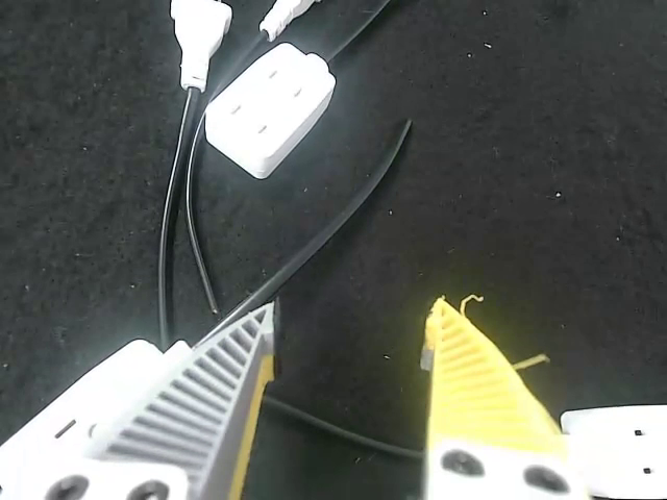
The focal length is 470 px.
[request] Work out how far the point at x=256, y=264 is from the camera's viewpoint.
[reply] About 0.171 metres from the camera.
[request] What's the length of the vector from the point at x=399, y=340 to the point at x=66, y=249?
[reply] About 0.119 metres.
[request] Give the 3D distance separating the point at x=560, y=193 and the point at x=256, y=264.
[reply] The distance is about 0.136 metres.
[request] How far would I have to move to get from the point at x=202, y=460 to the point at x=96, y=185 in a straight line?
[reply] The distance is about 0.126 metres.
